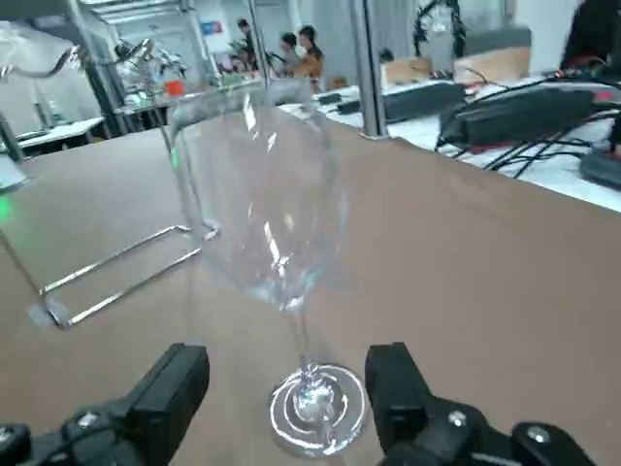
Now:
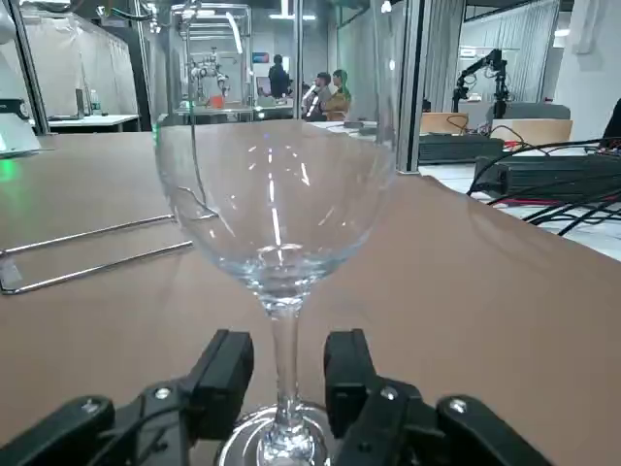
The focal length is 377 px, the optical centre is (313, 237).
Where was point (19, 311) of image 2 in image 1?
[77, 342]
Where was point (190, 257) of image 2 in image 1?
[201, 265]
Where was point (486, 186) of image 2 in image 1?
[451, 139]
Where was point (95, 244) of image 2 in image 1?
[115, 269]
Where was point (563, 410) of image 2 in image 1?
[510, 333]
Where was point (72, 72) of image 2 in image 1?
[25, 86]
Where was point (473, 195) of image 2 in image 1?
[440, 150]
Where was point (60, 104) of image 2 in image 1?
[23, 122]
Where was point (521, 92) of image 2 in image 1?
[485, 12]
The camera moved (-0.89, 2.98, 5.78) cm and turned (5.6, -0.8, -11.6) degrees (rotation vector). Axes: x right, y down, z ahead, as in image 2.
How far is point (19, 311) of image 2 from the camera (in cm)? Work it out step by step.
Match in image 1: (77, 342)
Lens distortion: small
Without the rotation = (77, 342) rotated by (-5.6, 0.8, 11.6) degrees = (58, 331)
Parallax in x = 58 - 19 = 39 px
Pixels from centre = 58 - 313 = -255 px
Depth = (focal length × move right - pixels from centre × move ahead) / parallax = (377 × (-0.89) - (-255) × 5.78) / 39 = (-335.53 - (-1473.9)) / 39 = 1138.37 / 39 = 29.2 cm
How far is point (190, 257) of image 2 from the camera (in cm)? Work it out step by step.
Match in image 1: (201, 265)
Lens distortion: small
Without the rotation = (201, 265) rotated by (-5.6, 0.8, 11.6) degrees = (199, 279)
Parallax in y = 279 - 257 = 22 px
Pixels from centre = 279 - 237 = 42 px
Depth = (focal length × move down - pixels from centre × move ahead) / parallax = (377 × 2.98 - 42 × 5.78) / 22 = (1123.46 - 242.76) / 22 = 880.7 / 22 = 40.0 cm
